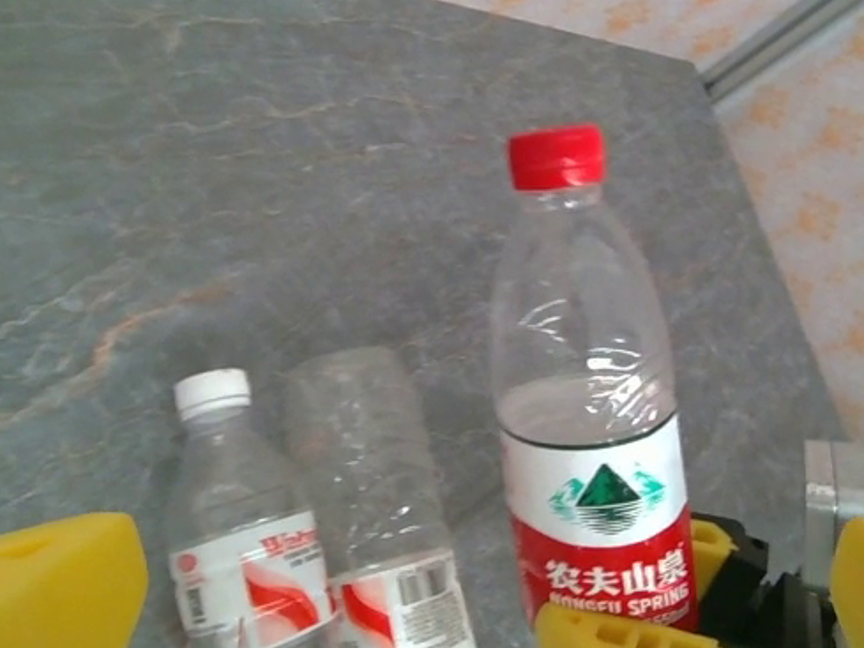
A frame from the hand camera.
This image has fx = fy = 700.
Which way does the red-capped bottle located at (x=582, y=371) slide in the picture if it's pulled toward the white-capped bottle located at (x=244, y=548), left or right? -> left
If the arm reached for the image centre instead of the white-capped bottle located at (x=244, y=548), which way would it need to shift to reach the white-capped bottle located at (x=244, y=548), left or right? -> left
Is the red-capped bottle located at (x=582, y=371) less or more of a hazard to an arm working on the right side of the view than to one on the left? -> more
